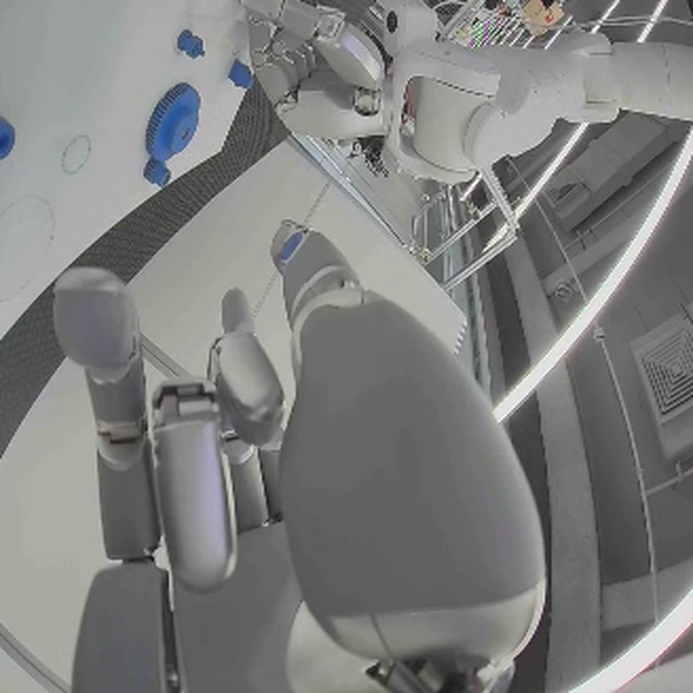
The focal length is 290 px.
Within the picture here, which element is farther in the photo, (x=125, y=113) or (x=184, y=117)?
(x=184, y=117)

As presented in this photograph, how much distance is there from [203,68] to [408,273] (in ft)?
4.06

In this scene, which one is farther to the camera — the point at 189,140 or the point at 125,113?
the point at 189,140

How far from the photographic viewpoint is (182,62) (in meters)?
0.16

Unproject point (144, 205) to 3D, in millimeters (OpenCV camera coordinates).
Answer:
(-220, -127, 252)

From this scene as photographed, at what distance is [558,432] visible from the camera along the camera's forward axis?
7.397 ft

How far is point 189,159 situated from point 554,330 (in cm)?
318.0

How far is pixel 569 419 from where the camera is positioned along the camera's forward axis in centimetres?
218.6

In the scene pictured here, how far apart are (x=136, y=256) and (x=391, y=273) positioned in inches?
44.88

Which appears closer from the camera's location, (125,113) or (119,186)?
(125,113)

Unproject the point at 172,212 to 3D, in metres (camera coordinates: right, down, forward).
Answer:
(-0.244, -0.155, 0.341)

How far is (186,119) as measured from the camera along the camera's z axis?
192mm

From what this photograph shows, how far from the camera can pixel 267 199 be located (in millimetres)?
1148

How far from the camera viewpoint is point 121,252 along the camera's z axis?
25.7cm

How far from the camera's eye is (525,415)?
2.62 metres

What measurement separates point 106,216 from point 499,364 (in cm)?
322.4

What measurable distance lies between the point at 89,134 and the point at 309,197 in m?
1.21

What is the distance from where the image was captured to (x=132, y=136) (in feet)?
0.53

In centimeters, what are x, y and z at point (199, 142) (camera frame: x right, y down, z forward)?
(-17.4, -20.1, 28.5)

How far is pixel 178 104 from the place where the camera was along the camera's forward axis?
179 mm

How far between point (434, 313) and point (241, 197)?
99.9 centimetres
